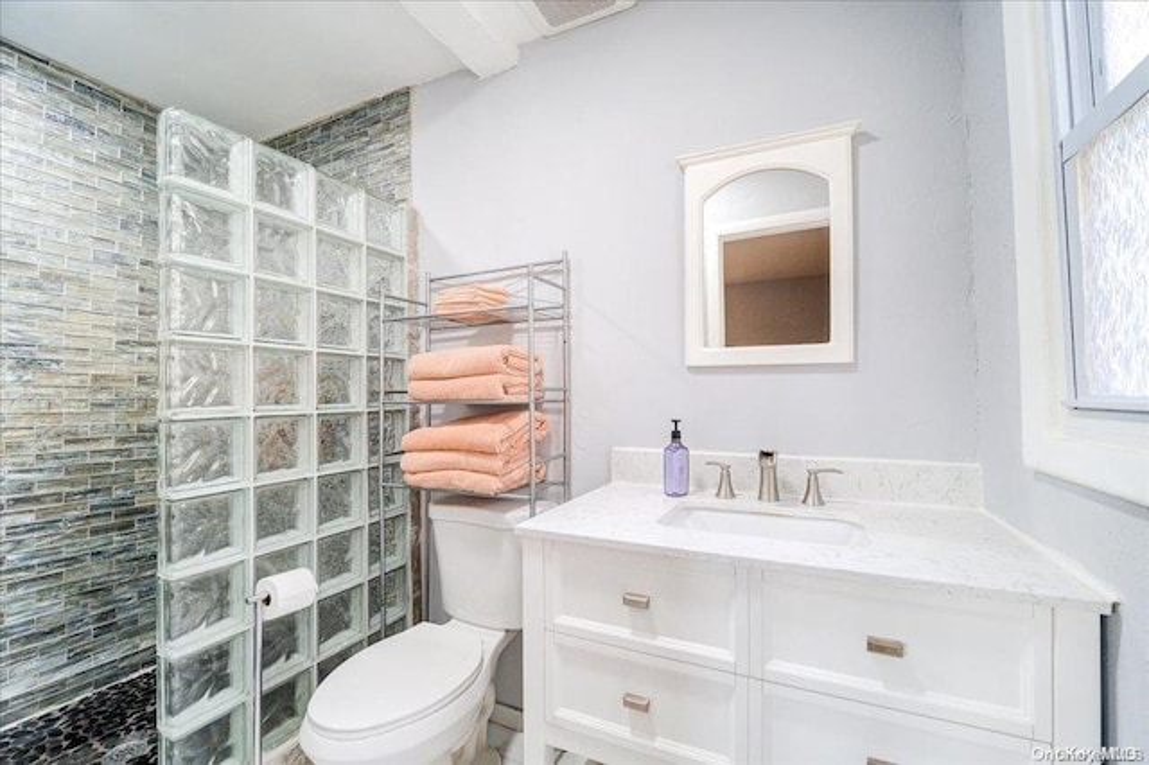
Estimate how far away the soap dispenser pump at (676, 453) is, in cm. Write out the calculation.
Opposite edges: (676, 418), (676, 497)
Real size ≈ 22.3 cm
Apparent size = 497 - 418 = 79 px
Focal length ≈ 490 px
Distance = focal length * real size / apparent size = 490 * 22.3 / 79 = 138.3 cm
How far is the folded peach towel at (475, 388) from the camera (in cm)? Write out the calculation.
Opposite edges: (407, 388), (543, 387)
Real size ≈ 40.4 cm
Apparent size = sqrt((543 - 407)^2 + (388 - 387)^2) = 136 px
Distance = focal length * real size / apparent size = 490 * 40.4 / 136 = 145.6 cm
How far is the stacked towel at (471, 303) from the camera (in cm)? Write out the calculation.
Opposite edges: (432, 303), (509, 302)
Real size ≈ 24.8 cm
Apparent size = sqrt((509 - 432)^2 + (303 - 302)^2) = 77 px
Distance = focal length * real size / apparent size = 490 * 24.8 / 77 = 157.8 cm
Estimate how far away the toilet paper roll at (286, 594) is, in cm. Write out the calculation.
Opposite edges: (254, 602), (316, 581)
Real size ≈ 15.6 cm
Apparent size = sqrt((316 - 254)^2 + (602 - 581)^2) = 65 px
Distance = focal length * real size / apparent size = 490 * 15.6 / 65 = 117.6 cm
